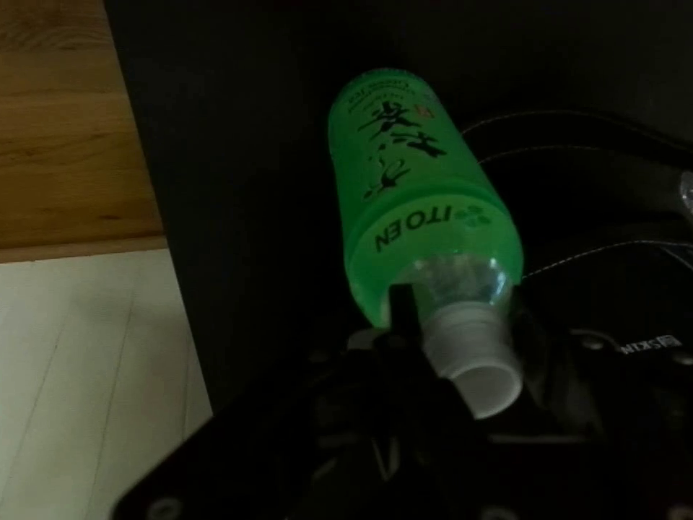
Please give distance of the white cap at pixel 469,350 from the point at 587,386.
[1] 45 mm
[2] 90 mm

1

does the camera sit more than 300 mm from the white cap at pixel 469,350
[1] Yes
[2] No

2

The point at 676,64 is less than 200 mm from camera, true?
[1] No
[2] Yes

1

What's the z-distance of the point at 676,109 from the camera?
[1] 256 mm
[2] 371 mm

2

